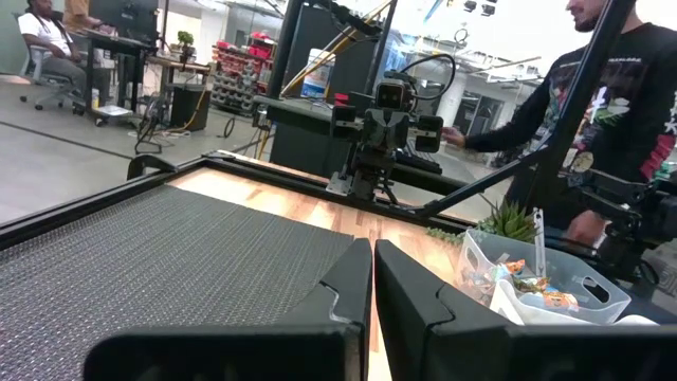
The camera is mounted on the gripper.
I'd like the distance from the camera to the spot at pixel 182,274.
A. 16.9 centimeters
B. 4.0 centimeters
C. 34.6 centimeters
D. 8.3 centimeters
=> C
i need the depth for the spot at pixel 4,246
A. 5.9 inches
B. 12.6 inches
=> B
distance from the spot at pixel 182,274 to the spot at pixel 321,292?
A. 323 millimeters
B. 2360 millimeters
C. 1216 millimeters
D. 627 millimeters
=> A
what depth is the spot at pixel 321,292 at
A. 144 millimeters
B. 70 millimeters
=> B
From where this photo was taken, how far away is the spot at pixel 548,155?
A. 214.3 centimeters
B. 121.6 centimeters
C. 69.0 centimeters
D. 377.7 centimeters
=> C
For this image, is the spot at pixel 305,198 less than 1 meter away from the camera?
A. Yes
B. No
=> A
